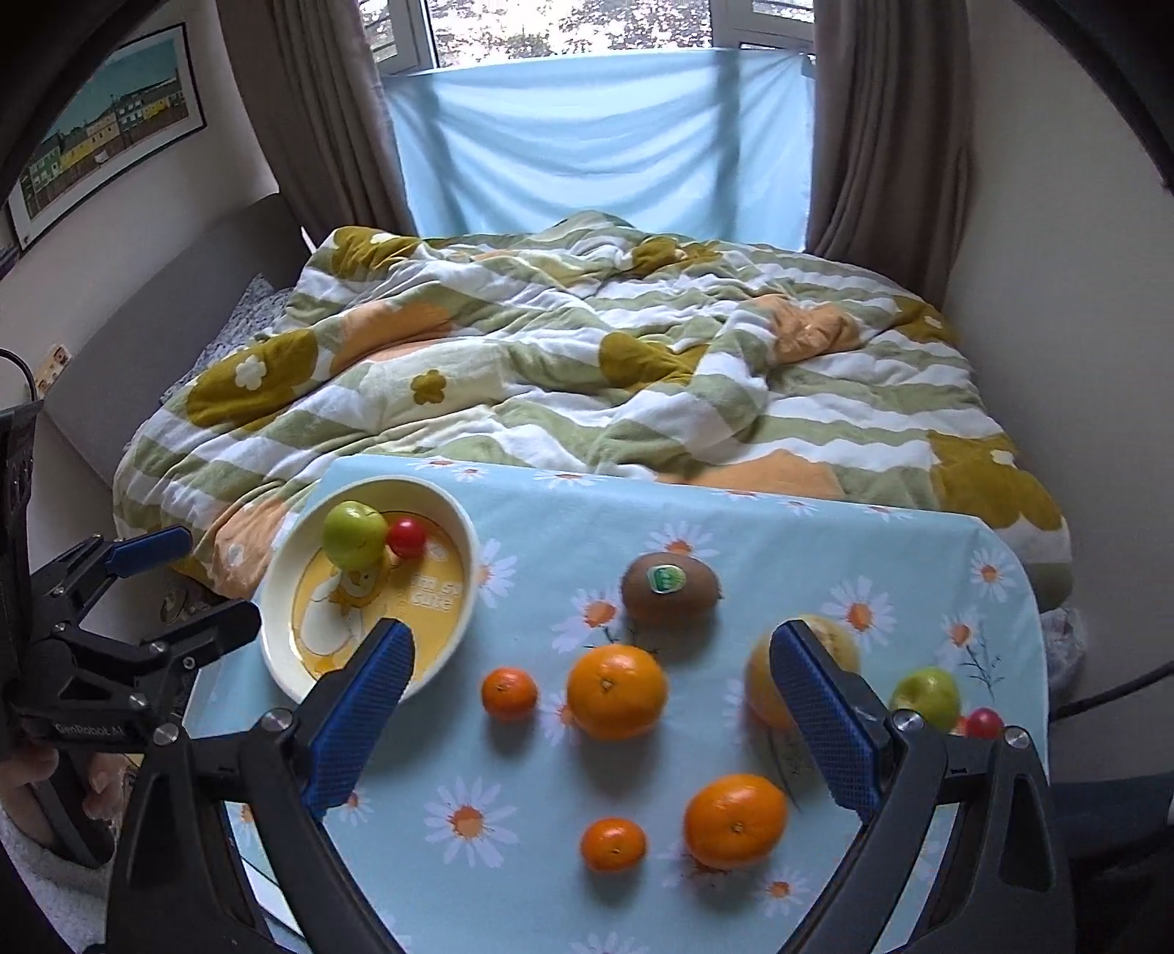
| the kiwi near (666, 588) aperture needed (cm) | 5 |
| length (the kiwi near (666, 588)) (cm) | 6 |
